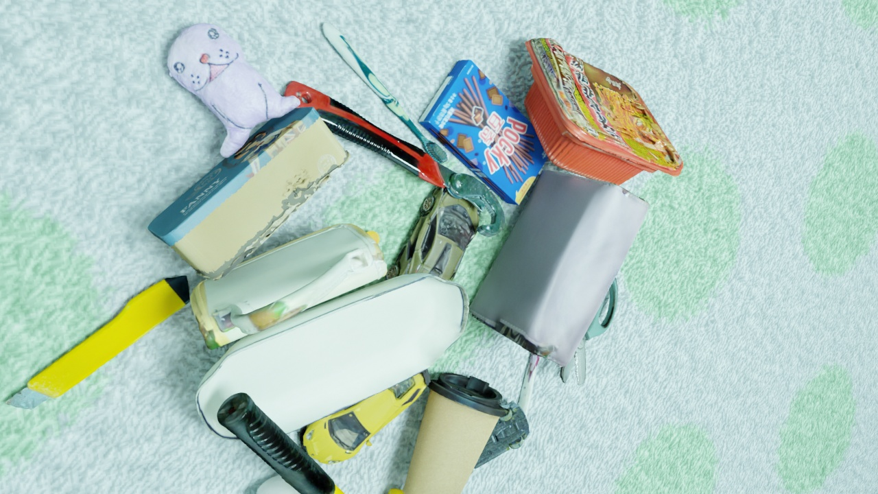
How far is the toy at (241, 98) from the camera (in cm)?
54.7
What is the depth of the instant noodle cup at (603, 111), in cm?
71.4
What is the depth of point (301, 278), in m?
0.51
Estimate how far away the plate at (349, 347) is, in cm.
59.7
